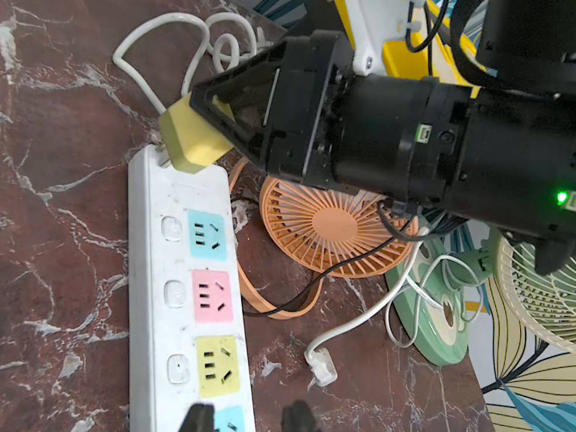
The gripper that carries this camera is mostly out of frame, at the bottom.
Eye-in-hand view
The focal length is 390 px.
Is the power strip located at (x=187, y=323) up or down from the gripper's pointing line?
down

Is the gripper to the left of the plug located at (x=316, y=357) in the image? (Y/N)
Y

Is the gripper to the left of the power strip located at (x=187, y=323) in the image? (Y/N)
N

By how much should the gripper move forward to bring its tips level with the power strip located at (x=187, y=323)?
approximately 5.1 inches

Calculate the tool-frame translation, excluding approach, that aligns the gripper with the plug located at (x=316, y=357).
2.3 inches right / 7.1 inches down

